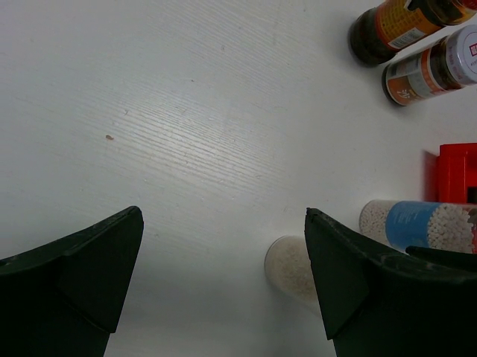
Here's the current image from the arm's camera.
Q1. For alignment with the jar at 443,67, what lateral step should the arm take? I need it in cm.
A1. right: 22.9 cm

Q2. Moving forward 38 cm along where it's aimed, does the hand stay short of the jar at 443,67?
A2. no

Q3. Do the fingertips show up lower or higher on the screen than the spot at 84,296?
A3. higher

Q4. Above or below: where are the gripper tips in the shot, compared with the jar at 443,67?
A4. below

